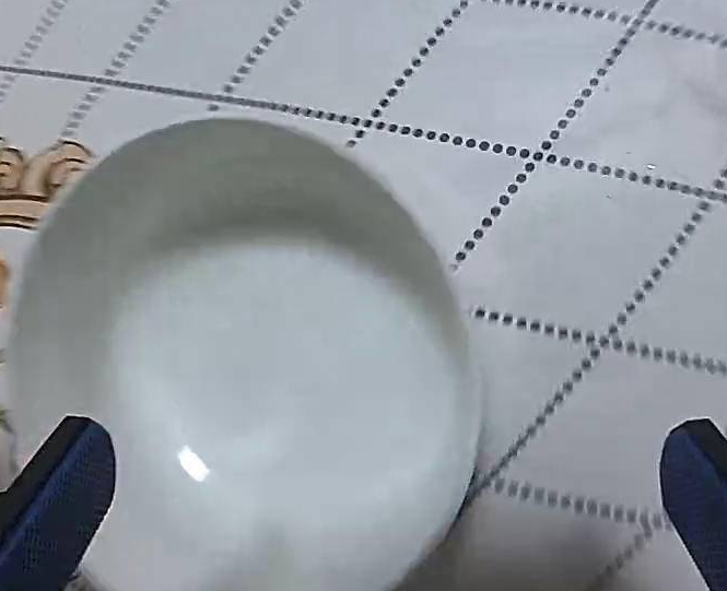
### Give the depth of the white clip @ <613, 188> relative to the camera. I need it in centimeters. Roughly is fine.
Not in this picture.

### Can you see a plain white bowl?
Yep.

### Is point <406, 199> less than 31cm out from the lens?
Yep.

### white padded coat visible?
Nope.

